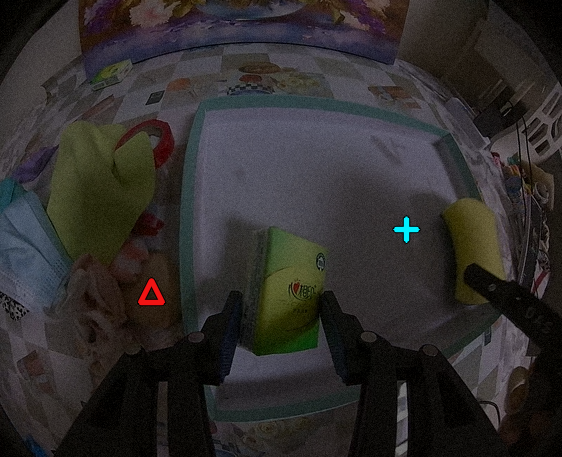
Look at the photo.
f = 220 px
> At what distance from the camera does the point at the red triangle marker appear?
around 116 mm
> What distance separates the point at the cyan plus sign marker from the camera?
around 169 mm
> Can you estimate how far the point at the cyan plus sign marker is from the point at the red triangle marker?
around 206 mm
